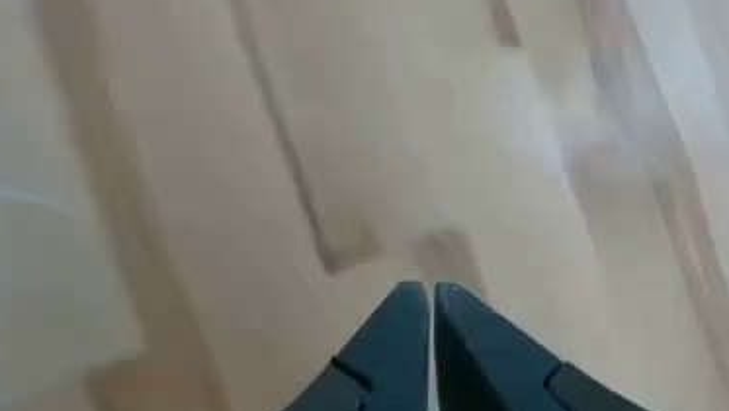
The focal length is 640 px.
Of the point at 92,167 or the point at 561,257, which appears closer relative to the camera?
the point at 92,167

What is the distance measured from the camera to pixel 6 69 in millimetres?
132

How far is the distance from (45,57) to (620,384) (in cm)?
17.9

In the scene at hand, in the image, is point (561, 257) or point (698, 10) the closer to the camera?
point (561, 257)

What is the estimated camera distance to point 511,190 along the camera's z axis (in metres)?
0.19

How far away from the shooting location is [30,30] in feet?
0.44

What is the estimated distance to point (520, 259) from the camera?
0.602 feet

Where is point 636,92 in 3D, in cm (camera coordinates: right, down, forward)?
(9.5, -3.9, 21.8)

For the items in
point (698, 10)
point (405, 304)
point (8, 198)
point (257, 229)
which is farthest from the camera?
point (698, 10)

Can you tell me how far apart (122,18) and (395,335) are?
4.07 inches

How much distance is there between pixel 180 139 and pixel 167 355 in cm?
4.8

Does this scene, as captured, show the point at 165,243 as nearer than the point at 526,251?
Yes

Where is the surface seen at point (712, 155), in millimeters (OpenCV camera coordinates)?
(129, -18, 231)

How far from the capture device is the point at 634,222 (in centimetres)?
20.7

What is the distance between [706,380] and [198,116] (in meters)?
0.18

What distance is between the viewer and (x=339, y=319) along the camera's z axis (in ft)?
0.51

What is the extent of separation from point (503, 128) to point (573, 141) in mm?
28

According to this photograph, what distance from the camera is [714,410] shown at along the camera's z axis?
8.25 inches

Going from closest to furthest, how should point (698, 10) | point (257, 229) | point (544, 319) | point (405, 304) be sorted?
point (405, 304) < point (257, 229) < point (544, 319) < point (698, 10)

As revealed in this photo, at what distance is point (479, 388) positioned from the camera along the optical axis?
77mm

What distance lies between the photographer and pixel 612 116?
0.692 ft

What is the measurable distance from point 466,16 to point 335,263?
0.283 ft

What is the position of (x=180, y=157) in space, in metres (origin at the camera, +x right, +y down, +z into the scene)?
(-0.041, -0.011, 0.145)
